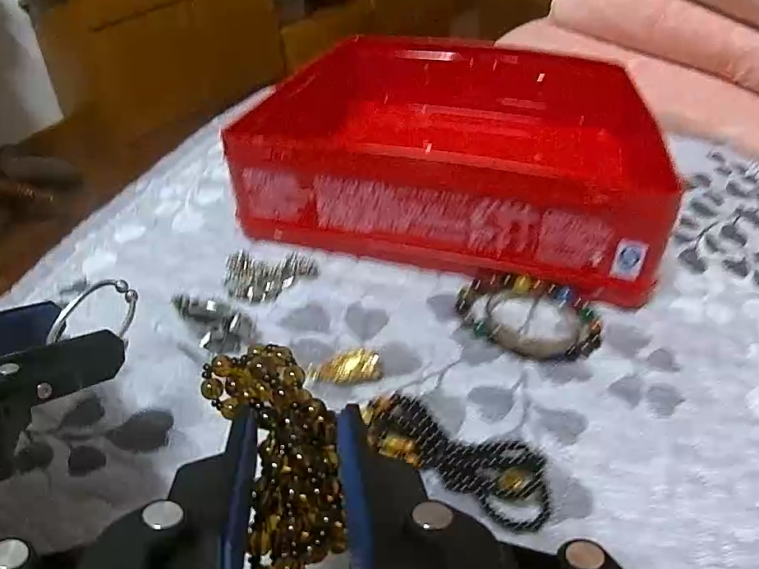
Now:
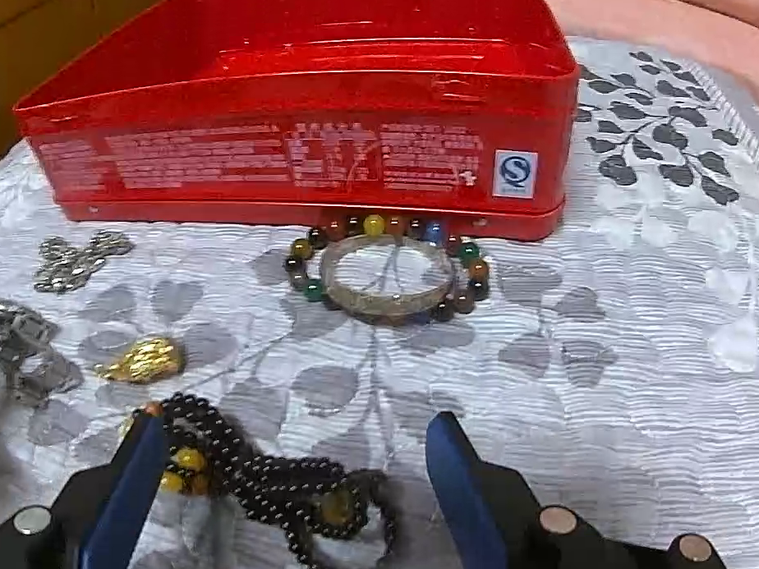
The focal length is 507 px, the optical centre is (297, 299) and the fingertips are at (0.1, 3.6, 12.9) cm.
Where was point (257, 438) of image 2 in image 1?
[446, 431]
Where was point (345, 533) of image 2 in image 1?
[517, 498]
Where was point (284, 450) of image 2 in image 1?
[466, 441]
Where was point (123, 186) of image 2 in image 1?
[317, 220]
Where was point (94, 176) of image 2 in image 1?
[290, 206]
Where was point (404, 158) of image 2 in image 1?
[555, 238]
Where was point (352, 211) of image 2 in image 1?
[506, 272]
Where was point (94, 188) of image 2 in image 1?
[288, 216]
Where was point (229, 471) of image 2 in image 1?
[432, 452]
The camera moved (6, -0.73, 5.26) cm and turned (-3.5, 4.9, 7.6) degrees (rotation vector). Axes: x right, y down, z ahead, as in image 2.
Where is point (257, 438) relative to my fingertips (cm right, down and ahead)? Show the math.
Same point in image 1: (446, 431)
Lens distortion: too large to triangulate
Depth by eye ≈ 14.7 cm
Right of the camera = (x - centre x) * depth / focal length = (257 - 297) * 14.7 / 507 = -1.2 cm
Down from the camera = (y - centre y) * depth / focal length = (438 - 299) * 14.7 / 507 = 4.0 cm
Offset = (right, down, depth) - fingertips = (-1.2, 4.0, 14.7) - (0.1, 3.6, 12.9) = (-1.3, 0.4, 1.8) cm
Would the fingertips close on that exact spot? no
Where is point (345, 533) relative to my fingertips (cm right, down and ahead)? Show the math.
Same point in image 1: (517, 498)
Lens distortion: too large to triangulate
Depth by eye ≈ 11.8 cm
Right of the camera ≈ 1.2 cm
Down from the camera ≈ 5.9 cm
Offset = (right, down, depth) - fingertips = (1.2, 5.9, 11.8) - (0.1, 3.6, 12.9) = (1.1, 2.3, -1.1) cm
Would the fingertips close on that exact spot? no
